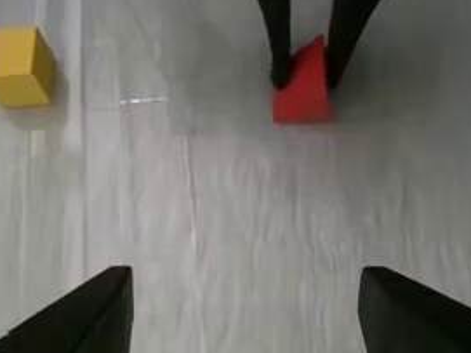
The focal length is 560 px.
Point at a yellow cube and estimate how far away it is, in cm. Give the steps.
Position in the image: (18, 65)
Edge pixels: (17, 28), (17, 106)
Size in pixels = 106 - 28 = 78 px
Physical size ≈ 4.2 cm
Depth = focal length * physical size / size in pixels = 560 * 4.2 / 78 = 30.2 cm
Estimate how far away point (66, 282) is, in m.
0.276
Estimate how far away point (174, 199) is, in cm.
28.5
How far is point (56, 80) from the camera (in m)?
0.320
